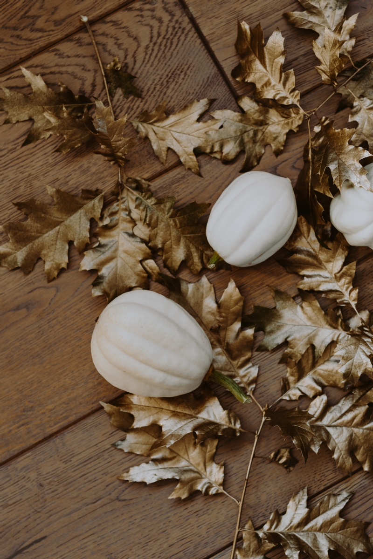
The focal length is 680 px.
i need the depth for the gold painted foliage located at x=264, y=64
0.635m
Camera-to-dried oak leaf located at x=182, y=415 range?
0.638m
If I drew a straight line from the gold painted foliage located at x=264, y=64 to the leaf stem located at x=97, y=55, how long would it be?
0.160m
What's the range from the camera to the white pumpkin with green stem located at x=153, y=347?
0.606m
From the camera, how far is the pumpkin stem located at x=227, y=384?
0.629m
